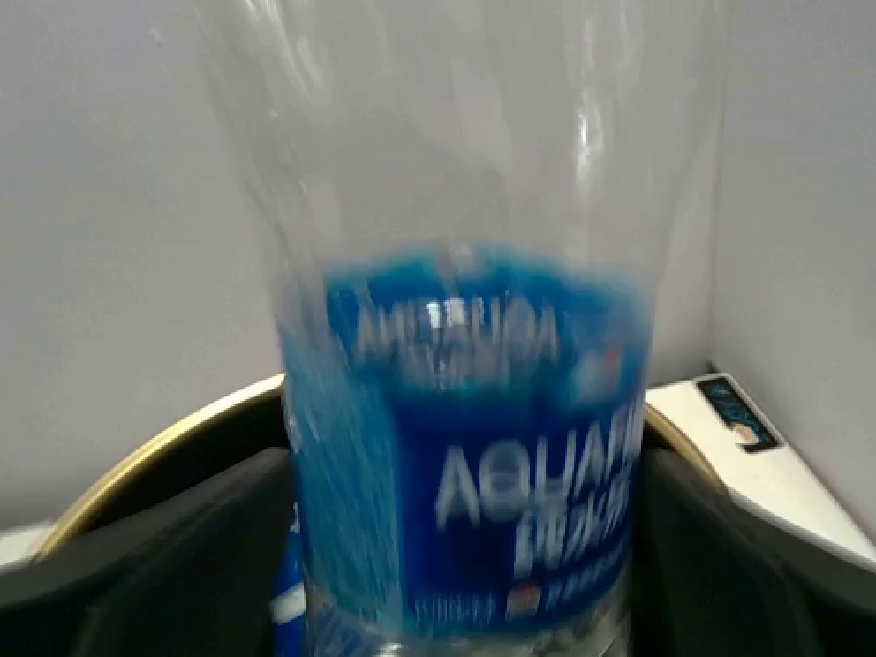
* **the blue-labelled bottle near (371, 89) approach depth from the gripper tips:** 383 millimetres
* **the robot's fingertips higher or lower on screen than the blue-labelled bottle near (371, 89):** lower
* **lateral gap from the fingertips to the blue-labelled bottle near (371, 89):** left 86 millimetres
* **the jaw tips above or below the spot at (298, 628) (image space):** above
